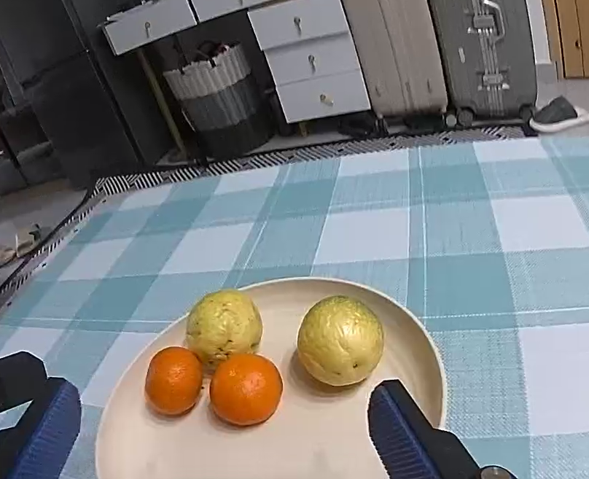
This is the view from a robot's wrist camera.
Input: i need the depth for the surface at (547, 1)
Answer in a sentence.
Output: The camera is 1661mm from the surface at (547, 1).
Input: Depth of the surface at (209, 108) from the viewer? Answer in a sentence.
Output: It's about 1851mm away.
Input: Tell me the distance between the camera and the surface at (366, 107). Answer in a sentence.
Output: It's 1724mm away.
Input: Give me the range from the camera to the surface at (164, 426). Tell me briefly.
Output: About 250mm.
Input: how far away is the surface at (254, 391) from the camera in this shot
Answer in a sentence.
Output: I'd say 230mm.
